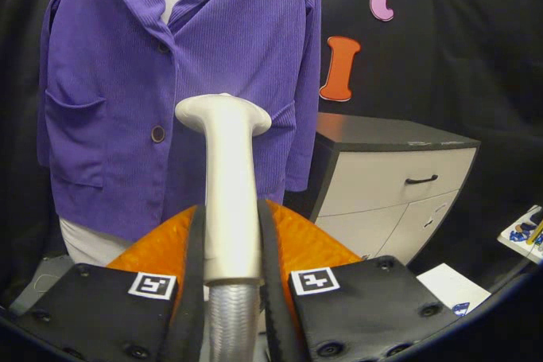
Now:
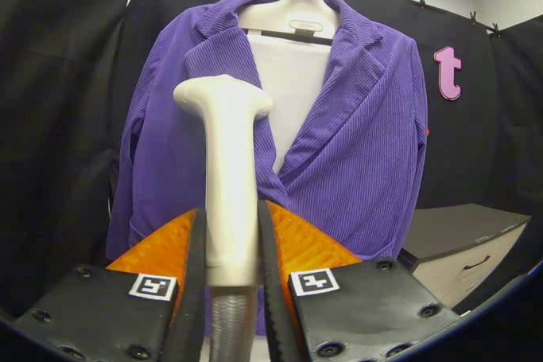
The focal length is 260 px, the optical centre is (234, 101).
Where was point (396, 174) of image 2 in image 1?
[283, 30]
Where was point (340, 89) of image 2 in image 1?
out of view
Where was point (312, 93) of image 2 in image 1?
out of view
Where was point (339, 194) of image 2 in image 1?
[224, 42]
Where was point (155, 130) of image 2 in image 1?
[70, 3]
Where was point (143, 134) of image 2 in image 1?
[61, 7]
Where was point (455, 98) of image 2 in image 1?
[387, 19]
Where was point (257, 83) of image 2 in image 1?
out of view
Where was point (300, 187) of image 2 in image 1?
[189, 33]
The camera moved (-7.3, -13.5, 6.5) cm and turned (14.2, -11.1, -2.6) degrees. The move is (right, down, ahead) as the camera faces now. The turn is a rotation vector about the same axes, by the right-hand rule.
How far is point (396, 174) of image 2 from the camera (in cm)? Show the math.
In image 1: (283, 30)
Lens distortion: too large to triangulate
Depth ≈ 28.5 cm
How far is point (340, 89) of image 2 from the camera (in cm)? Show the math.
In image 1: out of view, so can't triangulate
Depth ≈ 31.7 cm
